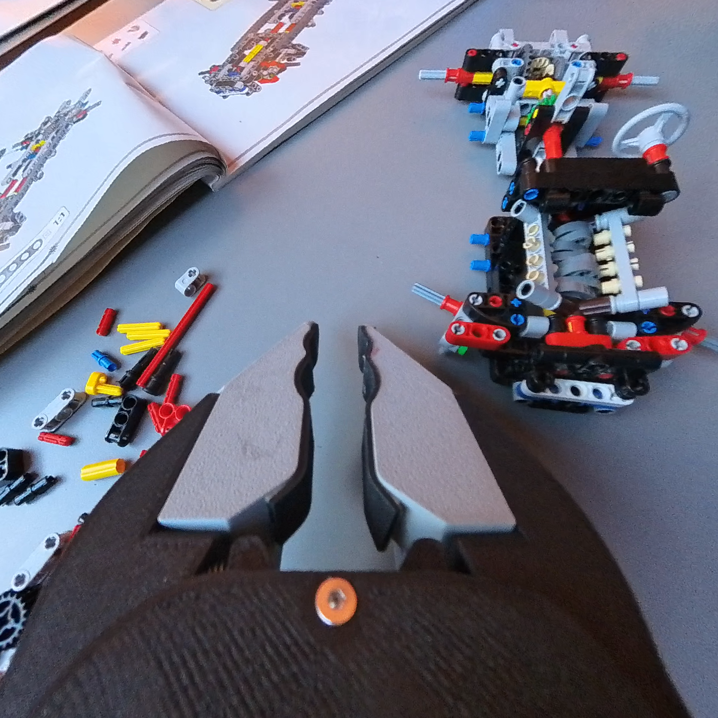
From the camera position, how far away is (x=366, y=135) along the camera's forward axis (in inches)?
8.74

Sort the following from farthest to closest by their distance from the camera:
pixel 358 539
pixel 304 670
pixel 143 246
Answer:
pixel 143 246 > pixel 358 539 > pixel 304 670

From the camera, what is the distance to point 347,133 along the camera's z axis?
0.223 meters

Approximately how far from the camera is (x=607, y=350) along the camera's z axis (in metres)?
0.129

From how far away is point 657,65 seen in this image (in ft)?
0.756

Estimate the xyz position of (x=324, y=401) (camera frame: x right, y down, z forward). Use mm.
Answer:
(-16, 20, 162)

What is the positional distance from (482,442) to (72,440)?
0.598 feet

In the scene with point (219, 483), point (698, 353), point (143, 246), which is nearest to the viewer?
point (219, 483)

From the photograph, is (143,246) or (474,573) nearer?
(474,573)

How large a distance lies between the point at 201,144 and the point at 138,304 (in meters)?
0.094

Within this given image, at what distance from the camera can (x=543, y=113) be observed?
0.573ft

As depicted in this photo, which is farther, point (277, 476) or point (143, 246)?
point (143, 246)

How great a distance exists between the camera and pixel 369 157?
0.215m

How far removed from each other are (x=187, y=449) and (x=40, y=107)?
29.3cm

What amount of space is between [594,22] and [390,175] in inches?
7.54

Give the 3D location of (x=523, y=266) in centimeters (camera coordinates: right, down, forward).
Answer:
(7.4, -4.2, 16.0)

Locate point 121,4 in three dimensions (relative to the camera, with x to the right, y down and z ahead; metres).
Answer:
(-0.205, -0.305, 0.287)

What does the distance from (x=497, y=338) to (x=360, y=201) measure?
0.118m

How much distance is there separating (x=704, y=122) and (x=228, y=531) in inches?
12.47

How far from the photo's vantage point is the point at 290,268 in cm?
18.9

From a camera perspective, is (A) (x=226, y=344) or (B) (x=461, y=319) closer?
(B) (x=461, y=319)

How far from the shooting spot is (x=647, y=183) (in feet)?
0.447

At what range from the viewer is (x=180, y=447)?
76 millimetres
